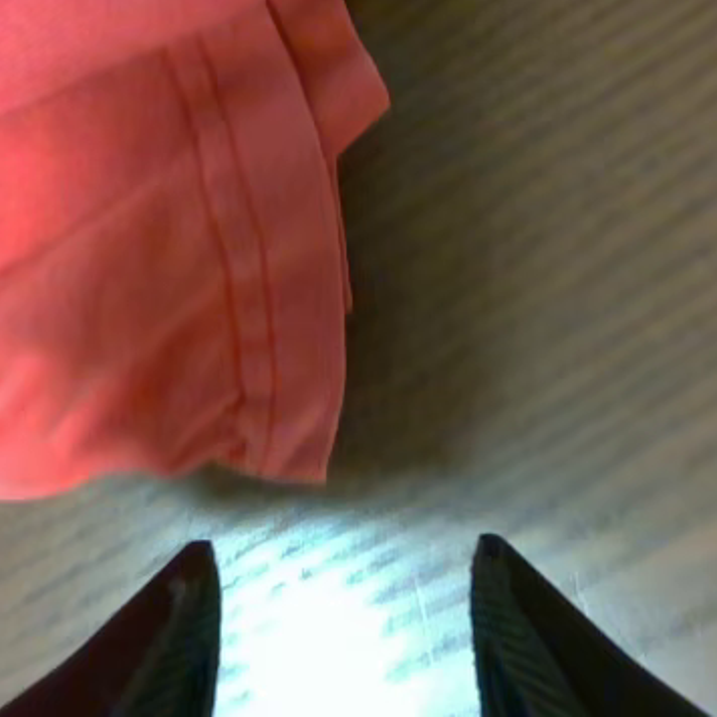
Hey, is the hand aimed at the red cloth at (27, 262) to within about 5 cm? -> no
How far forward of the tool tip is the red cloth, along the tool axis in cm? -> 3.0 cm
